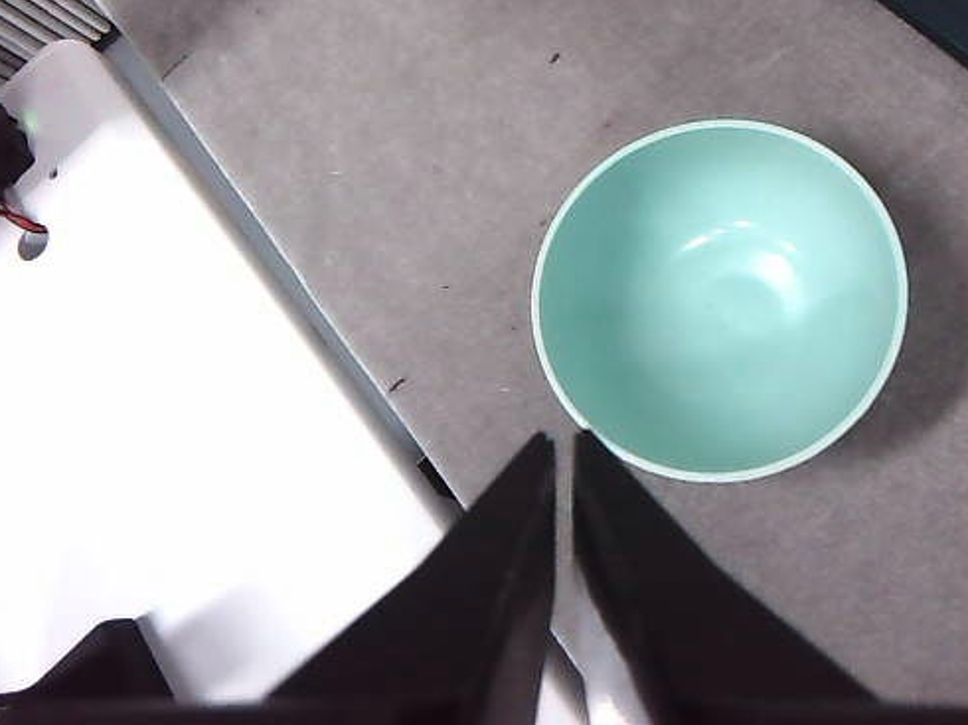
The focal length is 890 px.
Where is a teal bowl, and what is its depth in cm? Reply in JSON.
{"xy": [722, 289], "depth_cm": 33.0}
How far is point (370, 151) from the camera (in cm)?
41.0
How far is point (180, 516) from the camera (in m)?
0.38
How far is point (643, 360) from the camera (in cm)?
32.4
